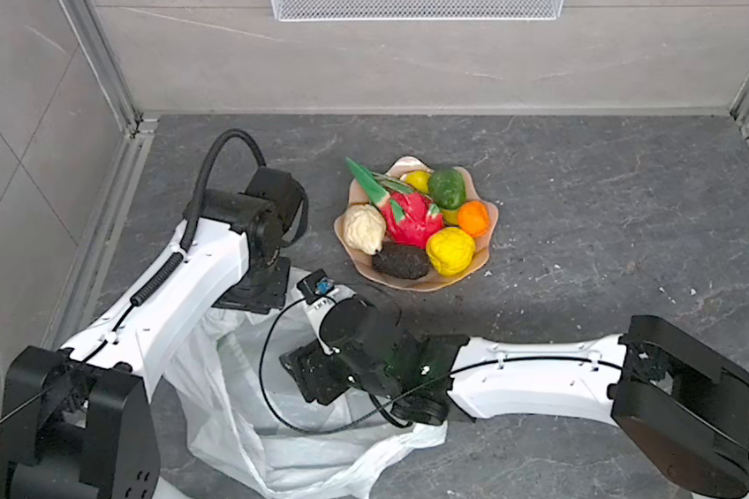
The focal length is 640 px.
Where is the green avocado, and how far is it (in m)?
(448, 183), 0.988 m
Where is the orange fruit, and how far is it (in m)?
(474, 215), 0.971 m
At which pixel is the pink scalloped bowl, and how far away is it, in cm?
(412, 163), 106.7 cm
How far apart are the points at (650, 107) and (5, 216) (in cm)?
110.8
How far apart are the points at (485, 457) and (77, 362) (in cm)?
56.0
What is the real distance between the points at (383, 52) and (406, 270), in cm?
42.2
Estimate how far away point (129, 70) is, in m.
1.182
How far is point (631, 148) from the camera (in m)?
1.182
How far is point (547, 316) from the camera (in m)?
0.968
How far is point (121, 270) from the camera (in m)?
1.024
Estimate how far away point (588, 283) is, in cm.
100.2
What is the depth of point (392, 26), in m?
1.116
